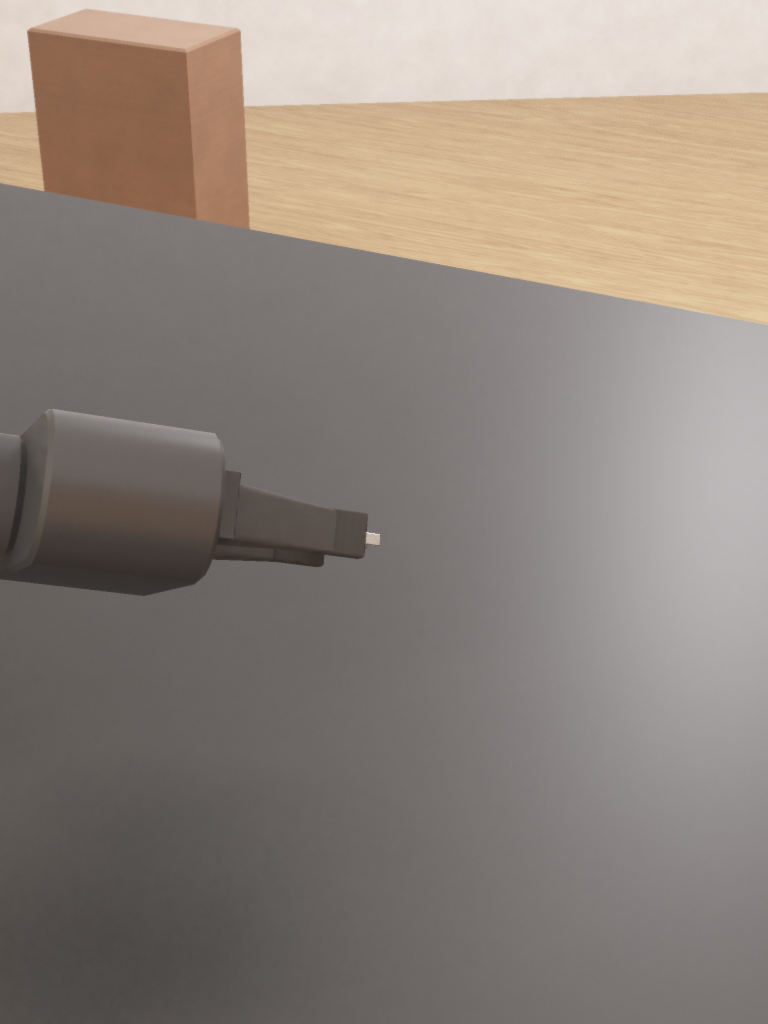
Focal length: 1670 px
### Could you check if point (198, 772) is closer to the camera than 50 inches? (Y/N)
Y

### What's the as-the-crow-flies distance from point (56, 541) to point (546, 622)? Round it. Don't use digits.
eleven inches

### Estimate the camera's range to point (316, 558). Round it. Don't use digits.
twenty-seven inches

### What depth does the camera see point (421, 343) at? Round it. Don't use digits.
forty-two inches

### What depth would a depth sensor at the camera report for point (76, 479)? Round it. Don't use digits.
twenty-two inches

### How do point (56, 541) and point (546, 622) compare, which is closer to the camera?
point (56, 541)

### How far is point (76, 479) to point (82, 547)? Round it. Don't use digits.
one inch

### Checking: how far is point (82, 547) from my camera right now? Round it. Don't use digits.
twenty-two inches

